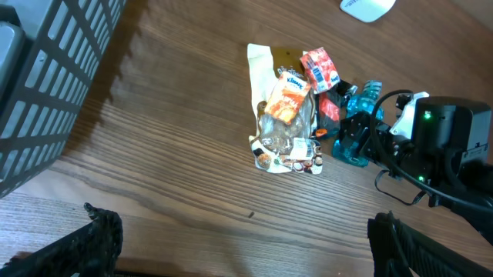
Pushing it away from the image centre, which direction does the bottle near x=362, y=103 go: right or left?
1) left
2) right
2)
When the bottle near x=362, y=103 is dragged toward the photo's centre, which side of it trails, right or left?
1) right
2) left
1)
